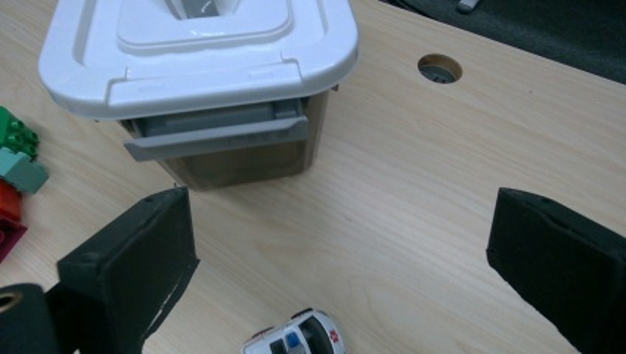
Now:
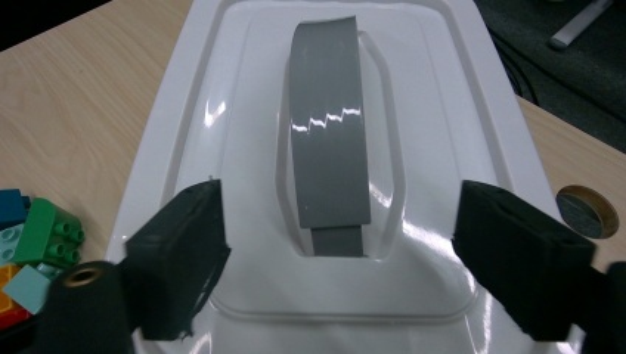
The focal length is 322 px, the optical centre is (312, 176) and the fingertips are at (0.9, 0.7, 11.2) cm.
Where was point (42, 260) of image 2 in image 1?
[3, 144]
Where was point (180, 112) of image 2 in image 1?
out of view
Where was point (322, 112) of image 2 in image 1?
out of view
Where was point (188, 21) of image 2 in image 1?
out of view
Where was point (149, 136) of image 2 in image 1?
out of view
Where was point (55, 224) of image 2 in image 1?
[10, 122]
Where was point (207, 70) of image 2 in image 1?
out of view
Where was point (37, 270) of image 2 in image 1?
[2, 150]
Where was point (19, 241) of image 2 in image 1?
out of view
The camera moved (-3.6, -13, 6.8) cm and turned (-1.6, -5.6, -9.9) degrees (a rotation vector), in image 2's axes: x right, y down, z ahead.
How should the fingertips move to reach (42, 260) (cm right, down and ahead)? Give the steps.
Match in image 1: (3, 144)
Lens distortion: small
Without the rotation = (3, 144) rotated by (1.6, 5.6, 9.9) degrees = (67, 92)
Shift in y = 92 − 260 = -168 px
Pixels from centre = 92 − 176 = -84 px
Depth = (focal length × move down − pixels from centre × move ahead) / shift = (322 × (-13) − (-84) × 6.8) / (-168) = (-4186 − (-571.2)) / (-168) = -3614.8 / (-168) = 21.5 cm
Right of the camera ≈ -18.3 cm
Down from the camera ≈ 5.7 cm
From the fingertips = (right, down, depth) − fingertips = (-18.3, 5.7, 21.5) − (0.9, 0.7, 11.2) = (-19.2, 5.0, 10.3) cm
If I closed now, would that point be between the fingertips? no
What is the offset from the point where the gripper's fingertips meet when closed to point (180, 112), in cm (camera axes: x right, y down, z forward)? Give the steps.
Match in image 1: out of view, so can't triangulate
Depth by eye ≈ 15.5 cm
Right of the camera = (x − centre x) × depth / focal length = (180 − 312) × 15.5 / 322 = -6.4 cm
Down from the camera = (y − centre y) × depth / focal length = (112 − 176) × 15.5 / 322 = -3.1 cm
From the fingertips = (right, down, depth) − fingertips = (-6.4, -3.1, 15.5) − (0.9, 0.7, 11.2) = (-7.3, -3.8, 4.3) cm
If I closed now, would that point be between the fingertips? no
